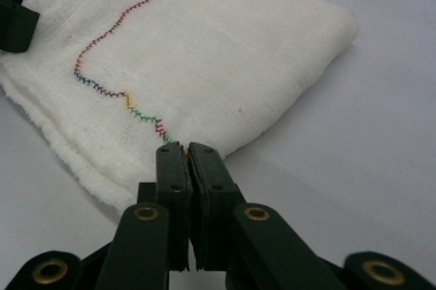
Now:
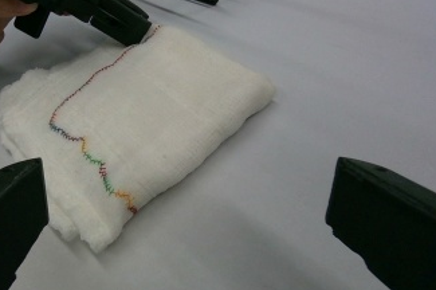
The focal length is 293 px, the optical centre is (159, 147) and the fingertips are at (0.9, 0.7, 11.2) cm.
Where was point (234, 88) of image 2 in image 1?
[315, 26]
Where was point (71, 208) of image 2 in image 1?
[127, 178]
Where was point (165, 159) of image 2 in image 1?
[240, 112]
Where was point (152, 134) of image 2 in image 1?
[218, 86]
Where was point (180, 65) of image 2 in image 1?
out of view
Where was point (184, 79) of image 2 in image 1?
[246, 18]
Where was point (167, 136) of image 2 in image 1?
[238, 87]
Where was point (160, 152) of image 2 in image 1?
[232, 105]
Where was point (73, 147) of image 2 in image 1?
[113, 103]
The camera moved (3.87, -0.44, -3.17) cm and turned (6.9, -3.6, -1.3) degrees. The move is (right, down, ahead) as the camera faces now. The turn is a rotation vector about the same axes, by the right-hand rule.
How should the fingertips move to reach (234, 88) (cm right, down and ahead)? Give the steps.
Match in image 1: (315, 26)
Lens distortion: small
Without the rotation = (315, 26) rotated by (-6.9, 3.6, 1.3) degrees = (335, 66)
Parallax in x = 335 - 234 = 101 px
Pixels from centre = 335 - 159 = 176 px
Depth = (focal length * move right - pixels from centre * move ahead) / parallax = (293 * 3.87 - 176 * (-3.17)) / 101 = (1133.91 - (-557.92)) / 101 = 1691.83 / 101 = 16.8 cm
Right of the camera = (x - centre x) * depth / focal length = (234 - 159) * 16.8 / 293 = 4.3 cm
Down from the camera = (y - centre y) * depth / focal length = (88 - 147) * 16.8 / 293 = -3.4 cm
Offset = (right, down, depth) - fingertips = (4.3, -3.4, 16.8) - (0.9, 0.7, 11.2) = (3.4, -4.1, 5.6) cm
Would the fingertips close on that exact spot? no
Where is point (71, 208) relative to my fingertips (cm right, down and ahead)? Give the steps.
Match in image 1: (127, 178)
Lens distortion: small
Without the rotation = (127, 178) rotated by (-6.9, 3.6, 1.3) degrees = (144, 214)
Parallax in x = 144 - 71 = 73 px
Pixels from centre = 144 - 159 = -15 px
Depth = (focal length * move right - pixels from centre * move ahead) / parallax = (293 * 3.87 - (-15) * (-3.17)) / 73 = (1133.91 - 47.55) / 73 = 1086.36 / 73 = 14.9 cm
Right of the camera = (x - centre x) * depth / focal length = (71 - 159) * 14.9 / 293 = -4.5 cm
Down from the camera = (y - centre y) * depth / focal length = (208 - 147) * 14.9 / 293 = 3.1 cm
Offset = (right, down, depth) - fingertips = (-4.5, 3.1, 14.9) - (0.9, 0.7, 11.2) = (-5.4, 2.4, 3.7) cm
Would the fingertips close on that exact spot? no
